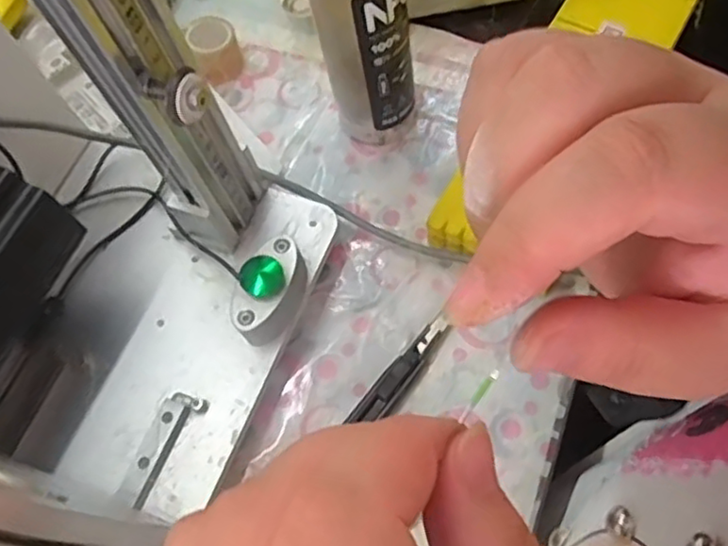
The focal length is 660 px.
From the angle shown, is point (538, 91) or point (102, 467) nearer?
point (538, 91)

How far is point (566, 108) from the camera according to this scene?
11.5 centimetres

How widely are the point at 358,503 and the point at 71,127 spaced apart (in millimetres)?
354

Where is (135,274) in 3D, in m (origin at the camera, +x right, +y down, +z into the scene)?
(-0.131, 0.002, 0.401)

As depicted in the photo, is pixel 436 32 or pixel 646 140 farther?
pixel 436 32

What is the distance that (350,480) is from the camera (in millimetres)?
97

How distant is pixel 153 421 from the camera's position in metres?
0.355

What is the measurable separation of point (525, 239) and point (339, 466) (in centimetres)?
4.8

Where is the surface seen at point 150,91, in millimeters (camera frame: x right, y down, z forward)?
(-87, -75, 293)

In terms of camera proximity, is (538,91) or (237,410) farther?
(237,410)

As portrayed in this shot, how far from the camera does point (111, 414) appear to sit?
1.195 feet

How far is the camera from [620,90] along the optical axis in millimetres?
115

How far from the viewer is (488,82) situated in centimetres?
13.8

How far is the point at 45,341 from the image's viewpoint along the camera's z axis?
0.383m

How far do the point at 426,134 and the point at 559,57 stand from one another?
0.333 meters

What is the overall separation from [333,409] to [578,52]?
28.7cm

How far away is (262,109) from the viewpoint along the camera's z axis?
0.470m

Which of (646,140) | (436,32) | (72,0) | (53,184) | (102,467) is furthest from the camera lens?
(436,32)

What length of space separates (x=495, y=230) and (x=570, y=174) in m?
0.016

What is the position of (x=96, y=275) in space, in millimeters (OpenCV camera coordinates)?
(-153, 3, 403)

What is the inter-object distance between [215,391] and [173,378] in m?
0.025

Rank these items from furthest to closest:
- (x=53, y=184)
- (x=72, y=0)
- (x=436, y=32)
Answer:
1. (x=436, y=32)
2. (x=53, y=184)
3. (x=72, y=0)

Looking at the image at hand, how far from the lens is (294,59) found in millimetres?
485
